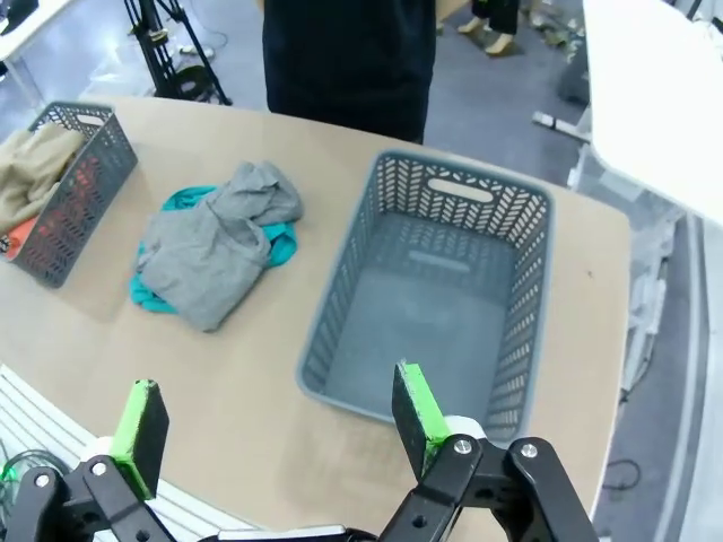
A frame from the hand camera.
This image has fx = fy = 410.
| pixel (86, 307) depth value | 21 in |
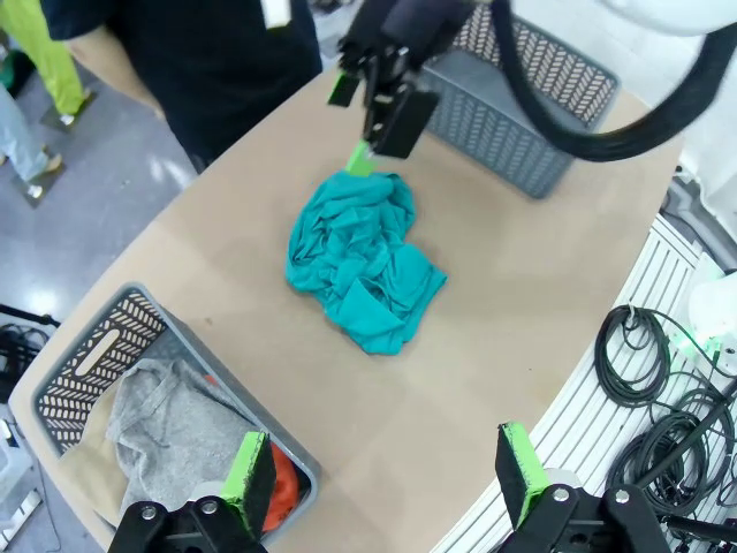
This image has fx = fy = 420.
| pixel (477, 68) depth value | 25 in |
